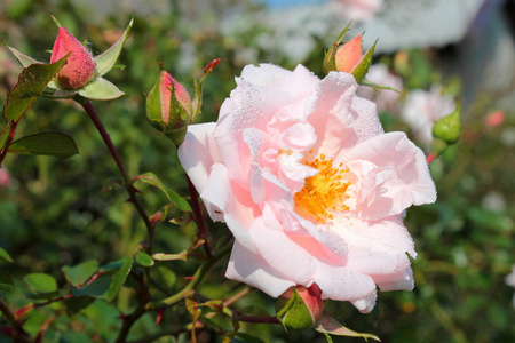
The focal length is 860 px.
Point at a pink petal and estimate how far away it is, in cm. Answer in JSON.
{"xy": [401, 177], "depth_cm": 28.6}
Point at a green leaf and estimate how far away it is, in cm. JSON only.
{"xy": [46, 145], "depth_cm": 26.6}
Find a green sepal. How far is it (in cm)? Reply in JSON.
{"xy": [174, 113], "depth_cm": 25.5}
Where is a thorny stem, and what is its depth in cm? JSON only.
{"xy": [120, 167], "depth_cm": 27.5}
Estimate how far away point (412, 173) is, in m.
0.284
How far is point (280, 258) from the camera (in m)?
0.248
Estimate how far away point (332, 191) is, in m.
0.296
